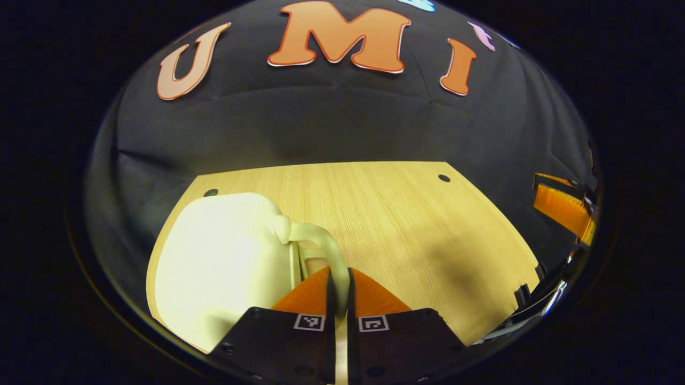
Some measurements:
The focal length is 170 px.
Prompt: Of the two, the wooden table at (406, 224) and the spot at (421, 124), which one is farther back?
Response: It would be the spot at (421, 124).

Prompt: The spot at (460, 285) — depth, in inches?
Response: The spot at (460, 285) sits about 10.5 inches away.

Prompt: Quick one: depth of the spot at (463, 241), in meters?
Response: Estimated at 0.367 meters.

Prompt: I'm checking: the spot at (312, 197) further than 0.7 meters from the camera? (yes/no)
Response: no

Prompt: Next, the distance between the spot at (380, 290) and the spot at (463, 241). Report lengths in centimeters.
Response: Looks like 41.1 centimeters.

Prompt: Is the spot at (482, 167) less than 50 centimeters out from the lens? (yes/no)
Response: no

